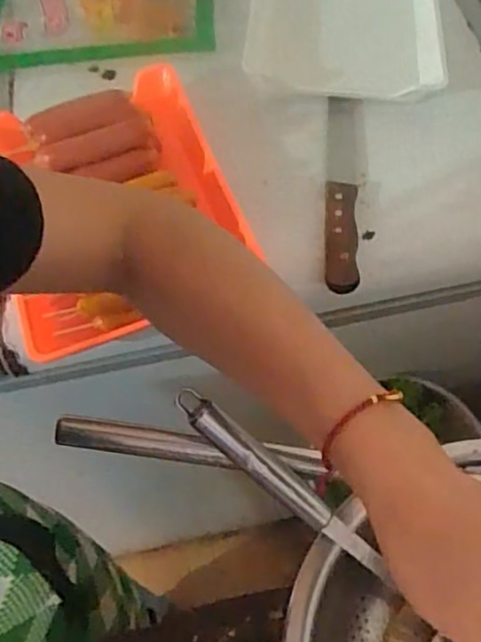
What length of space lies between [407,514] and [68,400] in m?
0.70

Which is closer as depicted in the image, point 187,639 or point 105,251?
point 105,251

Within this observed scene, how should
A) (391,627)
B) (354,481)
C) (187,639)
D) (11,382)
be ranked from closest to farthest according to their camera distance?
(354,481), (391,627), (187,639), (11,382)

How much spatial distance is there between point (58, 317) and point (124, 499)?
0.62 meters

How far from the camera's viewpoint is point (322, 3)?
0.92 metres

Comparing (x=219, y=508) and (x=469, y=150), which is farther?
(x=219, y=508)

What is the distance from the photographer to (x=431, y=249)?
0.59 meters

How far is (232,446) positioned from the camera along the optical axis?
36.4 cm

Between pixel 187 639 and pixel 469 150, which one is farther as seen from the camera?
pixel 469 150

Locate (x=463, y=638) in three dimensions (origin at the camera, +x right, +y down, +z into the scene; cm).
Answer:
(8.5, 12.2, 23.9)

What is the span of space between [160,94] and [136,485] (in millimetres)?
624

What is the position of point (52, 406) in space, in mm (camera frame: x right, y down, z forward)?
(-256, 116, 884)

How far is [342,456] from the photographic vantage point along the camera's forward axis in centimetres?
27.5

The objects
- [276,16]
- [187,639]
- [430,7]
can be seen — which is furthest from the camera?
[276,16]

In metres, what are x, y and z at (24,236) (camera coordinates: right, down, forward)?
(-0.103, -0.040, 0.311)

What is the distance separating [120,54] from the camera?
0.75 meters

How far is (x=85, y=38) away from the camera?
0.75 m

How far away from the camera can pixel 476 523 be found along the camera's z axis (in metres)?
0.24

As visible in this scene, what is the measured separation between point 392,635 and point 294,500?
0.443 ft

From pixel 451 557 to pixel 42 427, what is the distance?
755 millimetres

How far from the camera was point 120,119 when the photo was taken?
0.59m

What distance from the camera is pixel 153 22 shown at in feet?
2.55

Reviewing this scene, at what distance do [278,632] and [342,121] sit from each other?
493 mm
